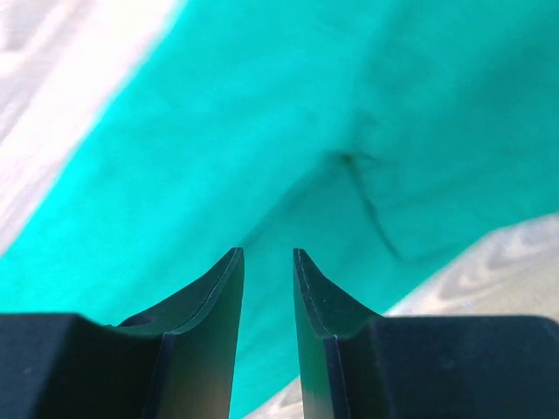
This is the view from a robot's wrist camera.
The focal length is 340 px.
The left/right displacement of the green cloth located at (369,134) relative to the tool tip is 5.2 cm right.
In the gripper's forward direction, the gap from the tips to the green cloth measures 6.3 cm.
